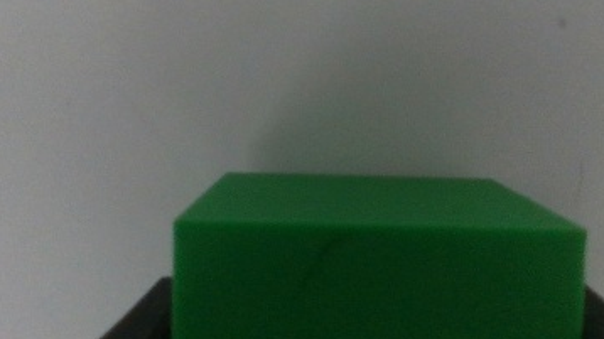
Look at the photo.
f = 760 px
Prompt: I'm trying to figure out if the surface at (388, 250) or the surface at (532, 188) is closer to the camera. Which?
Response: The surface at (388, 250) is closer to the camera.

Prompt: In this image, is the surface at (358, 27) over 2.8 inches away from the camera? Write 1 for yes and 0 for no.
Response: 1

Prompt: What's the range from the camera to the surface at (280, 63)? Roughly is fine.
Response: Depth: 6 inches.

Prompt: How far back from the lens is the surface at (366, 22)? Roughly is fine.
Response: The depth is 6 inches.

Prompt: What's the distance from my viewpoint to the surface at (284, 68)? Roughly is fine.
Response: 6 inches.

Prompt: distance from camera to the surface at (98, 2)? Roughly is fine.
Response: Looks like 6 inches.

